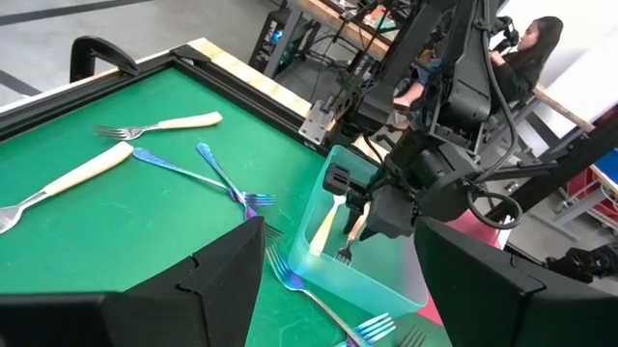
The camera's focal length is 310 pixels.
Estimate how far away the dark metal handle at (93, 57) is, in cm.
49.5
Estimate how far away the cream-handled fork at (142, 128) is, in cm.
46.4
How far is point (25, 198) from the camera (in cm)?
31.6
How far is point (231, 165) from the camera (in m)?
0.492
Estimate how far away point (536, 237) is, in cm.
289.7
